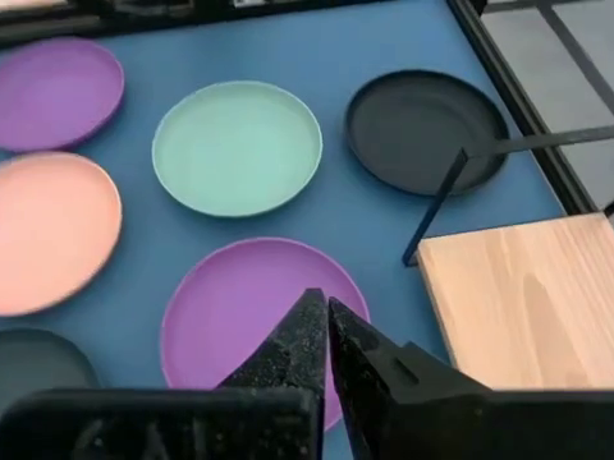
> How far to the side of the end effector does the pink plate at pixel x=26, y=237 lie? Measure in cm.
Left: 28.9 cm
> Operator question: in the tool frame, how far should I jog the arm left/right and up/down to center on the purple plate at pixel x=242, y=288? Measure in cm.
Left: 5.0 cm, down: 14.6 cm
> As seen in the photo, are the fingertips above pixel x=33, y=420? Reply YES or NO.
YES
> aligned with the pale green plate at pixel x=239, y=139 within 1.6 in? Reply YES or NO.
NO
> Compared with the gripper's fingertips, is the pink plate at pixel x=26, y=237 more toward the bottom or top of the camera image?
Top
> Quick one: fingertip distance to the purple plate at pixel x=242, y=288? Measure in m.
0.319 m
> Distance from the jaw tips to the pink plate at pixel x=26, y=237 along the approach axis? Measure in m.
0.323 m
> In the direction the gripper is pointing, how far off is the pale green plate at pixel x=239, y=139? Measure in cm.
41.8 cm
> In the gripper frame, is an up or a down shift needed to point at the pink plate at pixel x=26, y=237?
Down
